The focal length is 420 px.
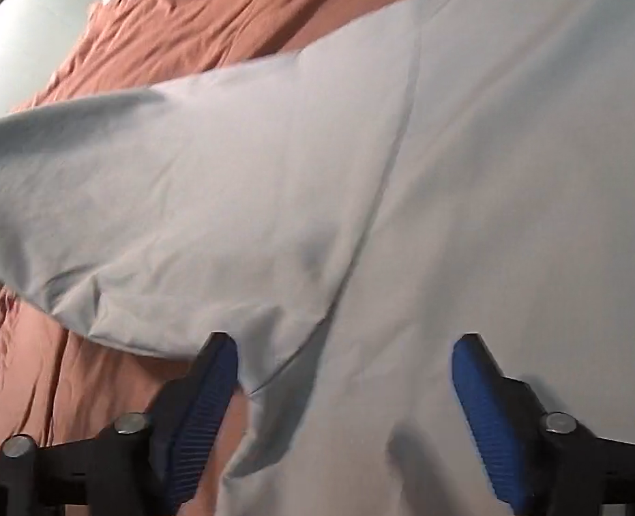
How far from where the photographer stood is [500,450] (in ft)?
0.236

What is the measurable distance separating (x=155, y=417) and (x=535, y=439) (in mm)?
72

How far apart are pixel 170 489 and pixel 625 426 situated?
13.6 centimetres

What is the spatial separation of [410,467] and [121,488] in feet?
0.373

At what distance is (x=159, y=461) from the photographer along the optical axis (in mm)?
66

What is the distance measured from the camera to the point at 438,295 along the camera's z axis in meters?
0.163

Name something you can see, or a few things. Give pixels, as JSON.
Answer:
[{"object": "sleeve", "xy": [159, 196]}, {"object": "large pale beige garment", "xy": [589, 155]}]

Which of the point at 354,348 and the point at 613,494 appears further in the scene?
the point at 354,348

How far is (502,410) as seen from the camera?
7.6 centimetres

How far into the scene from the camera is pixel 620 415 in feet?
0.363

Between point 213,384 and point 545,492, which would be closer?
point 545,492

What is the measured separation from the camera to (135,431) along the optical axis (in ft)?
0.232

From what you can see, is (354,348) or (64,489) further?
(354,348)

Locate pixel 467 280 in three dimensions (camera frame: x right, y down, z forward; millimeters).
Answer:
(59, 9, 161)

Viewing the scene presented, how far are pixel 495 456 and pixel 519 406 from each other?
0.011m

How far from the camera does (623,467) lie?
5.5 centimetres

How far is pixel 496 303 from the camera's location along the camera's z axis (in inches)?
6.10

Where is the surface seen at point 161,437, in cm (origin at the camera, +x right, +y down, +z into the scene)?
(-2.9, 3.4, 7.1)
